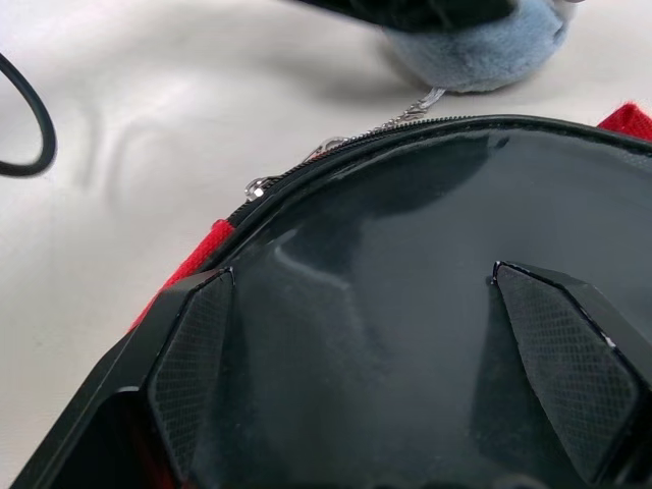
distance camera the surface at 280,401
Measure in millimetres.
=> Approx. 93 mm.
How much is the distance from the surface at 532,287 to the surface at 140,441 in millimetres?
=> Approx. 80 mm.
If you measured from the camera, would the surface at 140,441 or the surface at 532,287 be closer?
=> The surface at 140,441.
